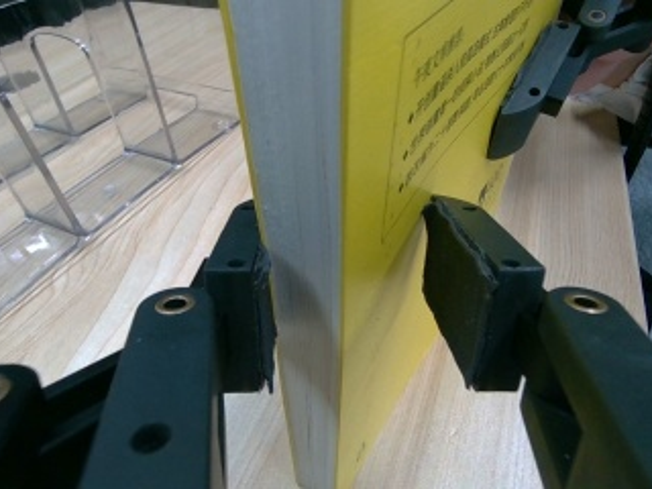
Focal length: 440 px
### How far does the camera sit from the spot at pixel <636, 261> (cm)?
Around 23.0 cm.

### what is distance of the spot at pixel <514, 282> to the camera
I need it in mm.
Around 75 mm.

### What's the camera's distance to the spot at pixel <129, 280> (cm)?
Around 23.0 cm.

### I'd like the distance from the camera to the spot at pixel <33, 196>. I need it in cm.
Around 23.8 cm.

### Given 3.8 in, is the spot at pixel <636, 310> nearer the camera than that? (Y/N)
N.

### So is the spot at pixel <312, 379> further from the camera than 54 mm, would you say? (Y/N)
Y.

